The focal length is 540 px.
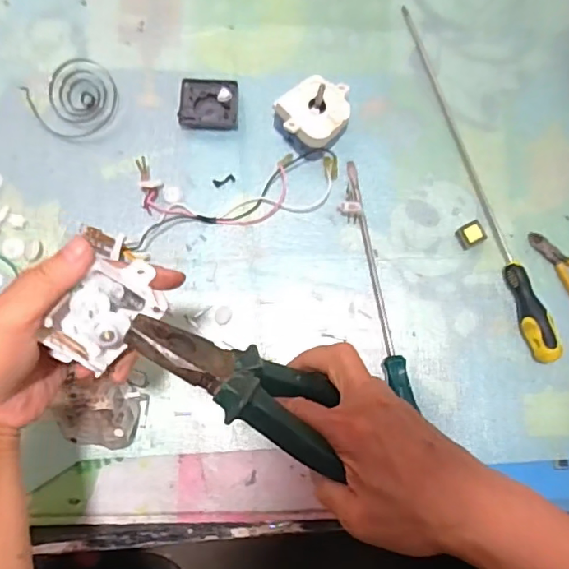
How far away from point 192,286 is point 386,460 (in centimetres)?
27.6

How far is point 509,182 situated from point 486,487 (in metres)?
0.34

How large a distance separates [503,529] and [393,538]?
0.189 feet

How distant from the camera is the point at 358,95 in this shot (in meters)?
0.55

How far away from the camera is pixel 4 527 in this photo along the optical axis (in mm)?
301

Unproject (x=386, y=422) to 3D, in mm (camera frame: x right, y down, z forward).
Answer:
(59, 79, 307)

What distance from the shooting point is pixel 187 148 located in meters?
0.54

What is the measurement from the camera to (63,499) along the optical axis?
0.48 metres

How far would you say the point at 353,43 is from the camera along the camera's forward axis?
1.833 feet

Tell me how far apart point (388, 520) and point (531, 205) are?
1.210 ft

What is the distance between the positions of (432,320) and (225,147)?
261mm

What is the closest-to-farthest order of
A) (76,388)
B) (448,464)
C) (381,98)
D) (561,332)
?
1. (448,464)
2. (76,388)
3. (561,332)
4. (381,98)

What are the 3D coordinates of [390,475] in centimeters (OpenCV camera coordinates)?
(5.8, 10.4, 29.0)

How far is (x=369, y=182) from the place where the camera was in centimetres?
53.3

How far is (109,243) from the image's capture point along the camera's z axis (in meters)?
0.51

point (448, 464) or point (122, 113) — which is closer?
point (448, 464)

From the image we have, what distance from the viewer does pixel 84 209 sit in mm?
528

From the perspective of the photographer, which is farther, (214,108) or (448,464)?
(214,108)

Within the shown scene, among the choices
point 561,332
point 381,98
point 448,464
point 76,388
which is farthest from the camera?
point 381,98

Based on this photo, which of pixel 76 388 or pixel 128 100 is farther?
pixel 128 100

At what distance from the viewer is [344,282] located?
1.678 feet

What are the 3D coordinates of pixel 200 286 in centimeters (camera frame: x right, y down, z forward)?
(-7.8, 0.2, 51.1)

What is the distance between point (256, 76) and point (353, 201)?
0.16m
